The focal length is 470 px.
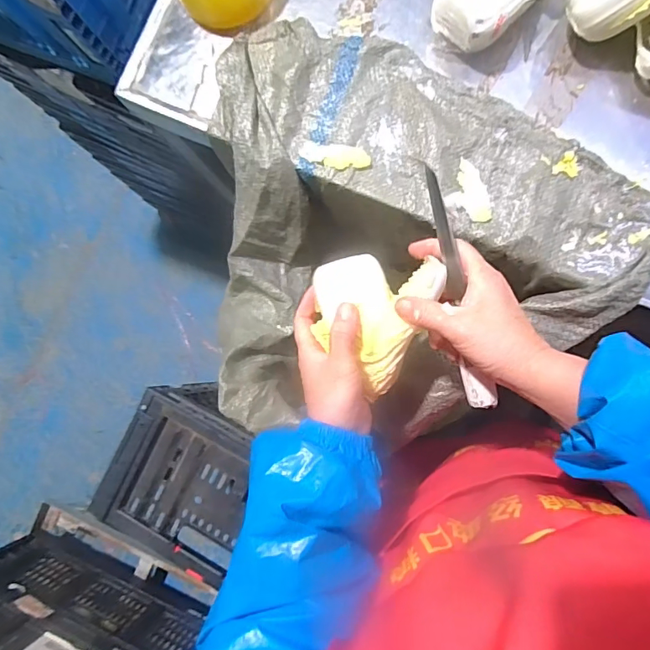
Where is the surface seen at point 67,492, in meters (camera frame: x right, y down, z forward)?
(-0.735, 0.481, 1.334)

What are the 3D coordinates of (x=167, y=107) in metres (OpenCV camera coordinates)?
(-0.172, -0.235, 0.533)

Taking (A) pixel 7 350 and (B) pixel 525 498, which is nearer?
(B) pixel 525 498

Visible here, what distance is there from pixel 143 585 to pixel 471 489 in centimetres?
112.1

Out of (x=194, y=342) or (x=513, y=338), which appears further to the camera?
(x=194, y=342)

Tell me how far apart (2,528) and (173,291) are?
2.749ft

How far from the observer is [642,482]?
28.5cm

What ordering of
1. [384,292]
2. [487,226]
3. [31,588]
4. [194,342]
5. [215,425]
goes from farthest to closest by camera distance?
1. [194,342]
2. [31,588]
3. [215,425]
4. [487,226]
5. [384,292]

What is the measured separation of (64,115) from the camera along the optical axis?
82.1 cm

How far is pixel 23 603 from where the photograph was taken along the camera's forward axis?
962 mm

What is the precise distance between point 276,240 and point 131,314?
0.916 metres

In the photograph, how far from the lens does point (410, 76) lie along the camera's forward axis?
0.500 m

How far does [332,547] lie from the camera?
346 millimetres

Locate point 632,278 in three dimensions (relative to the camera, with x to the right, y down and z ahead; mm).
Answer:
(286, -42, 439)

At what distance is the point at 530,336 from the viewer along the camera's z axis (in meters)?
0.352

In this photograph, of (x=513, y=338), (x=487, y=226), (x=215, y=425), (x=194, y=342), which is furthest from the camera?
(x=194, y=342)

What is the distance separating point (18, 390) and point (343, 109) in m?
1.322

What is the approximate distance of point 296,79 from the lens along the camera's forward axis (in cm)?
50.4

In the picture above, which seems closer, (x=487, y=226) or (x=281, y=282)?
(x=487, y=226)

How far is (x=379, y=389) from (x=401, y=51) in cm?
35.0

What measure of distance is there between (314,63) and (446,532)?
18.41 inches

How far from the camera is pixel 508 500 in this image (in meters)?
0.358

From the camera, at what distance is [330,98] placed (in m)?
0.508
